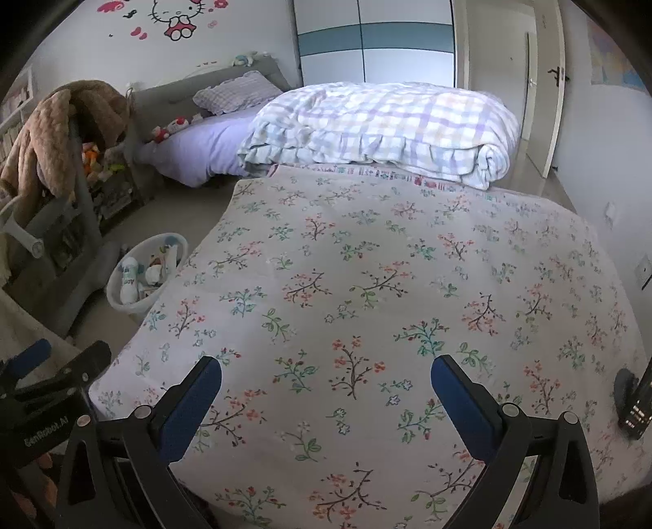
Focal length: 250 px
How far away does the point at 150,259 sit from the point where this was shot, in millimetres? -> 425
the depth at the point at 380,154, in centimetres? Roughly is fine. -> 41
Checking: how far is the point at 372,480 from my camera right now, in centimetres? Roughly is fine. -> 14
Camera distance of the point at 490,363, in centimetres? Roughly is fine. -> 19
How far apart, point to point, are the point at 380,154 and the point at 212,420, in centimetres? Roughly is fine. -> 47
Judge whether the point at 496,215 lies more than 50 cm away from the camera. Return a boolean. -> false
